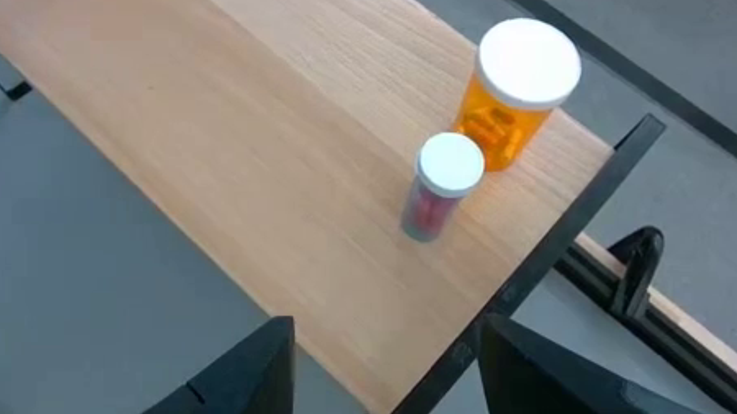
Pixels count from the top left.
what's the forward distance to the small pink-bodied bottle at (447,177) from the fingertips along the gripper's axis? It's 113 mm.
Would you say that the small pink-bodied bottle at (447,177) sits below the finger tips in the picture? No.
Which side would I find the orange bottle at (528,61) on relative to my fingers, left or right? That's right.
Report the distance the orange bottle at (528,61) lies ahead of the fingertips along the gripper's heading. About 145 mm.
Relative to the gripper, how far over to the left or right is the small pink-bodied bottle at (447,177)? 29 mm to the right, more or less.
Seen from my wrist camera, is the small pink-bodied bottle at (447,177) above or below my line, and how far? A correction of 11 mm up.
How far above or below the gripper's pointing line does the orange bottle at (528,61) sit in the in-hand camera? Go 54 mm up.
